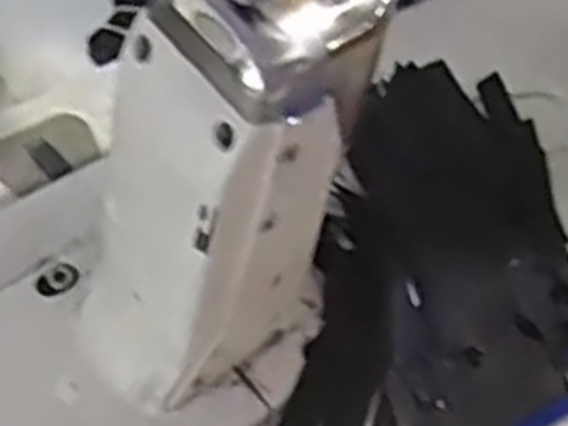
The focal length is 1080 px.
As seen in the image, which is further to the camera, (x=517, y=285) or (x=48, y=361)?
(x=517, y=285)

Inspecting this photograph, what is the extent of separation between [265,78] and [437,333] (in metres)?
0.18

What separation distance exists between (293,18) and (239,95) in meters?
0.03

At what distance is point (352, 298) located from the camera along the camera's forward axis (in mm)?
442

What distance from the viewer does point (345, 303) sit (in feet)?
1.45

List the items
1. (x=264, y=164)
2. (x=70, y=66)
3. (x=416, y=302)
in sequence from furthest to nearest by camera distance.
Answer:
(x=70, y=66) > (x=416, y=302) > (x=264, y=164)

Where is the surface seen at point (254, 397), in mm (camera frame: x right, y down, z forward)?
(-11, 70, 410)

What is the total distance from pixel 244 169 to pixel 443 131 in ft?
0.68

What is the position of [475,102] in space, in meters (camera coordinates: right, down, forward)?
(0.092, -0.053, 0.515)

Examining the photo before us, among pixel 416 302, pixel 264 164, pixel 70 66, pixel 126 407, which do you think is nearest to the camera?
pixel 264 164

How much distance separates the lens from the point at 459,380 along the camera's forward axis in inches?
16.69

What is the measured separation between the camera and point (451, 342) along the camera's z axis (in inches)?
16.89

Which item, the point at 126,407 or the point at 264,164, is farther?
the point at 126,407

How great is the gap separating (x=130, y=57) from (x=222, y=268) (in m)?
0.07

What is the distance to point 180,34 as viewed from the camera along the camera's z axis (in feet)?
1.00

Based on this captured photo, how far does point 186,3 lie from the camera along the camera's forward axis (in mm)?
295

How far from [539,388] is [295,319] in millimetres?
105

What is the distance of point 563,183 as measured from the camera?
0.50 meters

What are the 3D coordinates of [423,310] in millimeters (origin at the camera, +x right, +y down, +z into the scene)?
(57, 40, 439)

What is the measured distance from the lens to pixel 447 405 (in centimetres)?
42.3

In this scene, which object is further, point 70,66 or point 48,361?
point 70,66

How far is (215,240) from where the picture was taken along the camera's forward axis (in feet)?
1.08
